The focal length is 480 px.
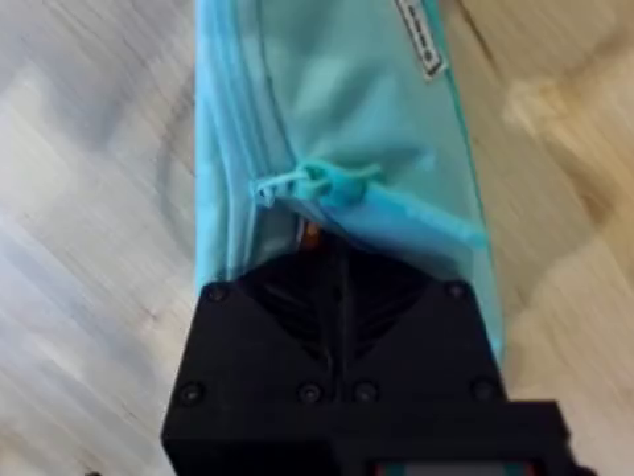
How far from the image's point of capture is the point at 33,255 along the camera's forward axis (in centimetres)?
25.7

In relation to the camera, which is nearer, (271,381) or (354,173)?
(271,381)

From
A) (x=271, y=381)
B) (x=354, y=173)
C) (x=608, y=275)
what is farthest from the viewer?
(x=608, y=275)

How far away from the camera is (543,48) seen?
19.1 cm

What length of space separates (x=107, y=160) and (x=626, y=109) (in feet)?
0.758

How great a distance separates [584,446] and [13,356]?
1.088 feet

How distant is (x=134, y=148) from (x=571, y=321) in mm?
229

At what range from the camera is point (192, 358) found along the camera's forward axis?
0.422 feet

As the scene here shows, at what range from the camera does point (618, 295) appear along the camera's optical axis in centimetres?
23.1

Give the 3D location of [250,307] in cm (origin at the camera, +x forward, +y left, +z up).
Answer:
(14.3, 2.0, -2.0)

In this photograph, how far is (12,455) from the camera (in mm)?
325

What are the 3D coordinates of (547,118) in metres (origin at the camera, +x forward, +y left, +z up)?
(0.202, -0.098, 0.051)

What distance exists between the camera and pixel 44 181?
0.781ft

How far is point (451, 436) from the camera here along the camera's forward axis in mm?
96

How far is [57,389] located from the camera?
11.64 inches

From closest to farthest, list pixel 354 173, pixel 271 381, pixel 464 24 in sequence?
pixel 271 381 → pixel 354 173 → pixel 464 24

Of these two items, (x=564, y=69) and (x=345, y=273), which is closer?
(x=345, y=273)

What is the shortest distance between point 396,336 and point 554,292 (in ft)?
0.468

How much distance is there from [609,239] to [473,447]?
169 mm

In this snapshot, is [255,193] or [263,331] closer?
[263,331]

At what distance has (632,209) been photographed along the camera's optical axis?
21.3cm

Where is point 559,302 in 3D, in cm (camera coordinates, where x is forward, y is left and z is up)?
(23.6, -12.0, -3.2)

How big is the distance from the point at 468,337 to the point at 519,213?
11.4 cm
